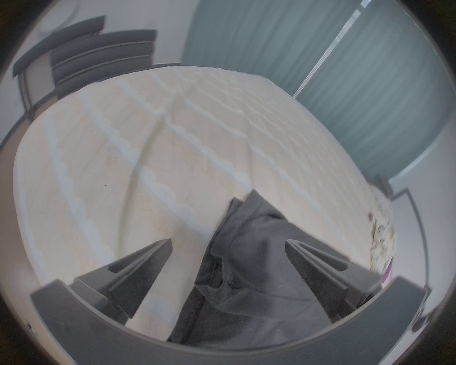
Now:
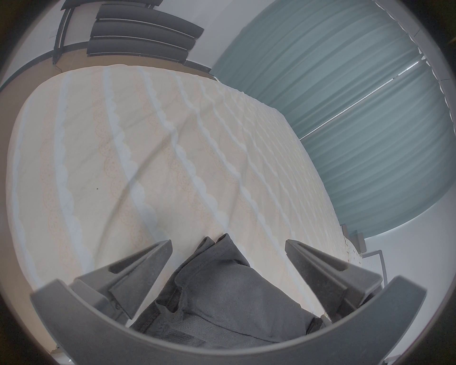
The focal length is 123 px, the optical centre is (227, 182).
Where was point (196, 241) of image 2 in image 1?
[223, 208]
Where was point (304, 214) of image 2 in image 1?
[323, 163]
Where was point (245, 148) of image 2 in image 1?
[241, 112]
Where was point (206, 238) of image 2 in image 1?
[232, 200]
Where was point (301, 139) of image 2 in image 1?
[295, 95]
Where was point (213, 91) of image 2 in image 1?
[191, 73]
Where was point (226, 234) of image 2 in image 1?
[253, 190]
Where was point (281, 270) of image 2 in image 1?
[320, 221]
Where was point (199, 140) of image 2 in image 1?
[193, 116]
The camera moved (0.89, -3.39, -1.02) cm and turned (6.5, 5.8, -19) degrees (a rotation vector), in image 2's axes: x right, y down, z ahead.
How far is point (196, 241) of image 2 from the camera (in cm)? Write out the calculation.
Match in image 1: (223, 208)
Lens distortion: too large to triangulate
Estimated depth: about 13.5 cm
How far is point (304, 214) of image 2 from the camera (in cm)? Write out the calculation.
Match in image 1: (323, 163)
Lens distortion: too large to triangulate
Estimated depth: about 37.3 cm
